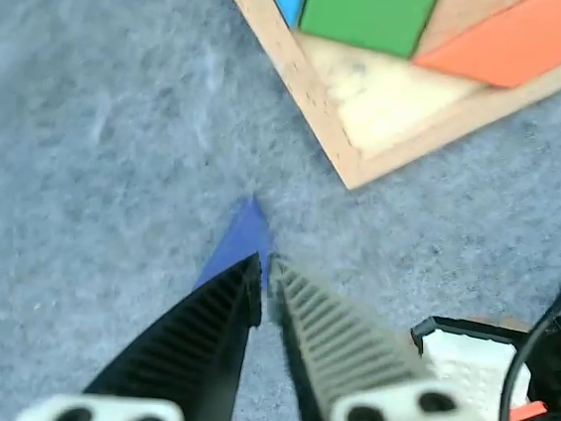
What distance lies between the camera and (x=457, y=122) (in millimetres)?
153

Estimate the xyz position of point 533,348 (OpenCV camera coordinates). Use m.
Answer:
(0.132, 0.071, 0.234)

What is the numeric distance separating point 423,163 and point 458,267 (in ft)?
0.204

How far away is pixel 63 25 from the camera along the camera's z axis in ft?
0.429

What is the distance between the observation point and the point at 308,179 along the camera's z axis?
0.559ft

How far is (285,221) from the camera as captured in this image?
18.3 centimetres

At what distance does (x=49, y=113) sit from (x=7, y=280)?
0.085 meters

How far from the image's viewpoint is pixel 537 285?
0.217 m

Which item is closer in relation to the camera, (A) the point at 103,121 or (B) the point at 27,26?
(B) the point at 27,26

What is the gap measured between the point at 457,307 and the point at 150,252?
0.147m

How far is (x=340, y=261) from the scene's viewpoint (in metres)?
0.198

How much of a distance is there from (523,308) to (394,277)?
75mm

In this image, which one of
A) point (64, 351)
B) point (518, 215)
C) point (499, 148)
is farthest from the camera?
point (64, 351)

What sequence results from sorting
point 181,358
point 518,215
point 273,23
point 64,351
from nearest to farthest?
point 181,358, point 273,23, point 518,215, point 64,351

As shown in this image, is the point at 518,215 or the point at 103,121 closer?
the point at 103,121

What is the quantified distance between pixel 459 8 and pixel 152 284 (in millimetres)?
157

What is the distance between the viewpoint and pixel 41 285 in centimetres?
19.4

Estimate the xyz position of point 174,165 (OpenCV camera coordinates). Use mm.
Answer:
(-39, -16, 163)

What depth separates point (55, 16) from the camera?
0.423ft

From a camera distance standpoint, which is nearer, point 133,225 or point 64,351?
point 133,225

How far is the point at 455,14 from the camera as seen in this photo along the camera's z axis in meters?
0.128

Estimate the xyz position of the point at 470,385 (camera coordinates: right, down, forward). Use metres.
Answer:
(0.097, 0.090, 0.231)

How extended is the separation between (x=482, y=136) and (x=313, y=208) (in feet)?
0.223
